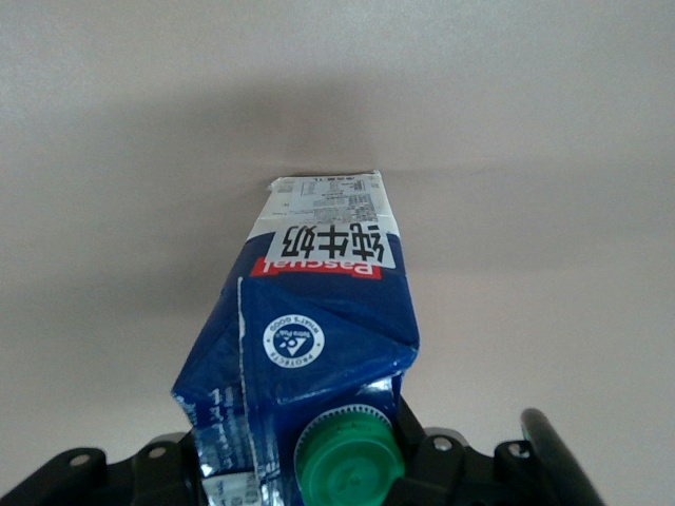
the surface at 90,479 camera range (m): 0.099
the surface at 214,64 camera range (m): 0.256
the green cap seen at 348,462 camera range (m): 0.110
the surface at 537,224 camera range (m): 0.303
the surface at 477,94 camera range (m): 0.264
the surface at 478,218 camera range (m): 0.301
